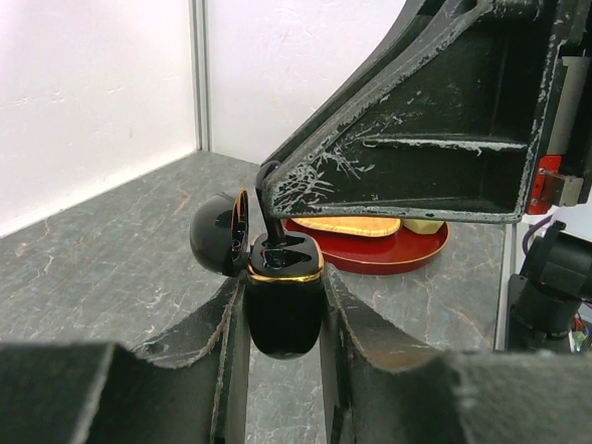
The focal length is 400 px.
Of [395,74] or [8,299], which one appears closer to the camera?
[395,74]

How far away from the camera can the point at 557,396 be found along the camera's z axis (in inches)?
1.25

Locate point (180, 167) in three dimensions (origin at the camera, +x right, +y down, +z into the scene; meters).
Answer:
(-0.259, -0.123, 0.881)

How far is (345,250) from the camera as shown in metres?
0.626

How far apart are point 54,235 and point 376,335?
66.4 cm

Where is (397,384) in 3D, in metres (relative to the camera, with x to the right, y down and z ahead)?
(0.011, 0.018, 0.044)

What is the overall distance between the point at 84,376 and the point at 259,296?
78 millimetres

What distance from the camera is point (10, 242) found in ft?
1.940

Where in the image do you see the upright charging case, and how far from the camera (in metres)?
(283,307), 0.111 metres

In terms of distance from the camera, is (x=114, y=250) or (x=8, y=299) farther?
(x=114, y=250)

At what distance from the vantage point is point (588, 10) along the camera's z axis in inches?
4.16

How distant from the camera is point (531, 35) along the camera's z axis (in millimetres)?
111

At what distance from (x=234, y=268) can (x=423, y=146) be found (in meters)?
0.068

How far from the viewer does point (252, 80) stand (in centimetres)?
89.2

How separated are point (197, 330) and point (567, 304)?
51.3cm

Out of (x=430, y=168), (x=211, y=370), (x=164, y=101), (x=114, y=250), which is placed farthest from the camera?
(x=164, y=101)

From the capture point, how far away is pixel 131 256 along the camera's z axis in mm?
583

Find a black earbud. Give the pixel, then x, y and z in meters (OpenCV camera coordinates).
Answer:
[284, 251], at (-0.003, 0.009, 0.122)

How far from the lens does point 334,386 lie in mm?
101
